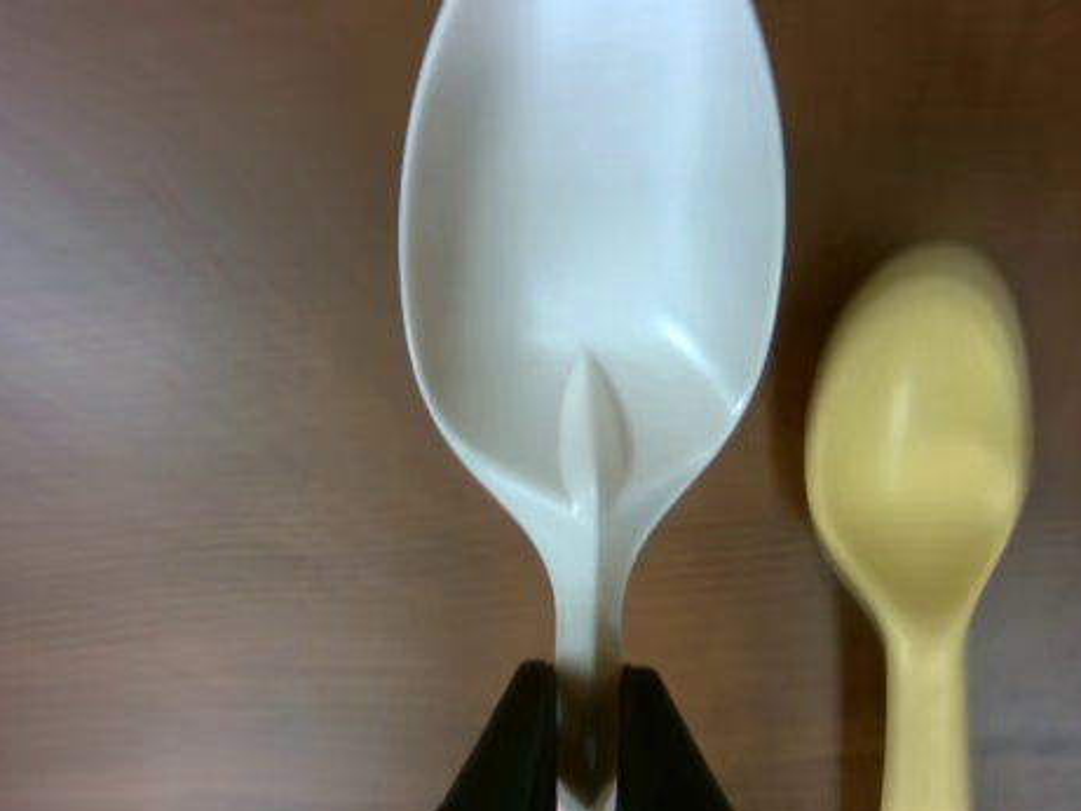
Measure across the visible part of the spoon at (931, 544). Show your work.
Actual span: about 2.5 cm
Edge pixels: (826, 544), (1004, 544)
Apparent span = 1004 - 826 = 178 px
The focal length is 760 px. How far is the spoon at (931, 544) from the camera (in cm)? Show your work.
Distance from the camera = focal length * actual span / apparent span = 760 * 2.5 / 178 = 10.7 cm
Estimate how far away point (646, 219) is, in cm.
10.7
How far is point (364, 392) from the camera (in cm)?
12.7
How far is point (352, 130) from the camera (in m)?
0.119
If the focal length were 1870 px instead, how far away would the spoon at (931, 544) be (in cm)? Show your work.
Distance from the camera = focal length * actual span / apparent span = 1870 * 2.5 / 178 = 26.3 cm
